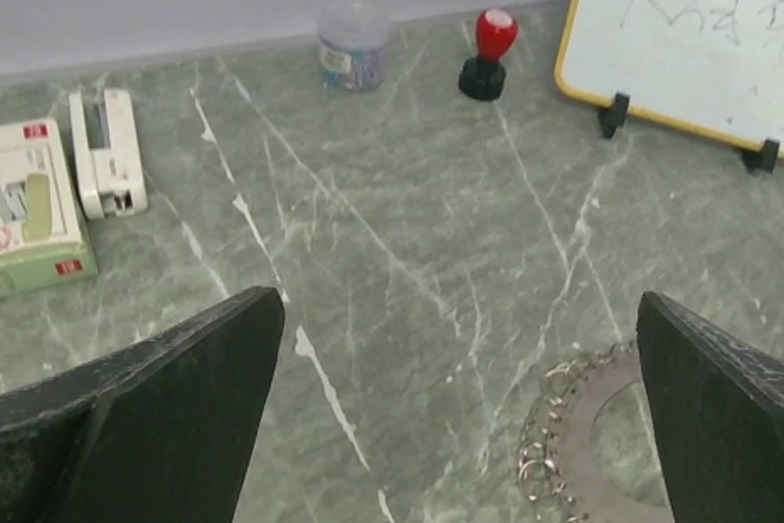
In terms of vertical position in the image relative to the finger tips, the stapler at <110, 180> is further up.
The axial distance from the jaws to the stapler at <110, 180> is 0.20 metres.
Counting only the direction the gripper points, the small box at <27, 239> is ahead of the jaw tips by 0.14 metres.
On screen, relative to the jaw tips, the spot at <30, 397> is lower.
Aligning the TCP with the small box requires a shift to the left.
